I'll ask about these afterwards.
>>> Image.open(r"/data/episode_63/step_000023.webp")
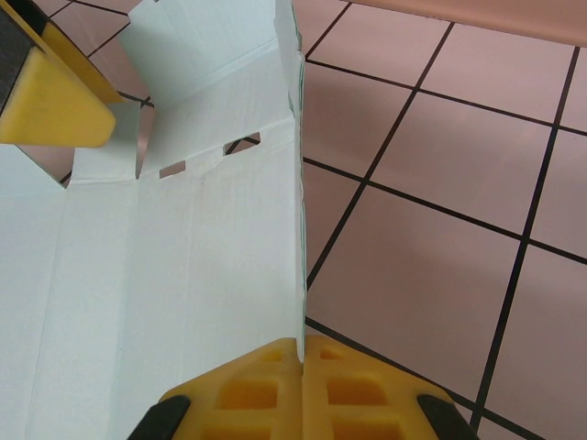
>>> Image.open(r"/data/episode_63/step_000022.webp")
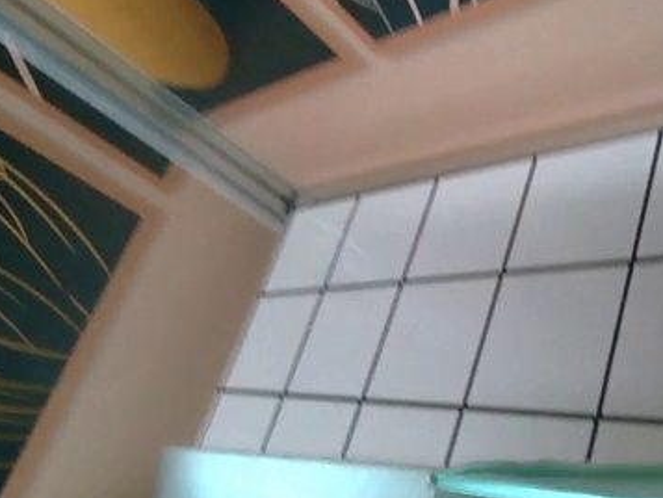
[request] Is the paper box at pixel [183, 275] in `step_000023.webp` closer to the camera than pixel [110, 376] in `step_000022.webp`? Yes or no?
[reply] Yes.
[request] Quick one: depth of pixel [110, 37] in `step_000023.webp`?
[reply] 14 inches.
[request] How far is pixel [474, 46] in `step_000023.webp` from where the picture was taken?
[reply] 12 inches.
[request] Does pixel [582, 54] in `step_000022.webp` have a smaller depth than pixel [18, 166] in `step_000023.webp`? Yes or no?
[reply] No.
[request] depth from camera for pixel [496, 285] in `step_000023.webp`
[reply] 8 inches.
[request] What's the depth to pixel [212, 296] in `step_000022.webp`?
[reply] 31 inches.
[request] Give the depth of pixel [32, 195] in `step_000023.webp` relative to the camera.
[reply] 7 inches.
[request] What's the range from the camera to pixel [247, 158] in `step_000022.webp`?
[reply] 31 inches.
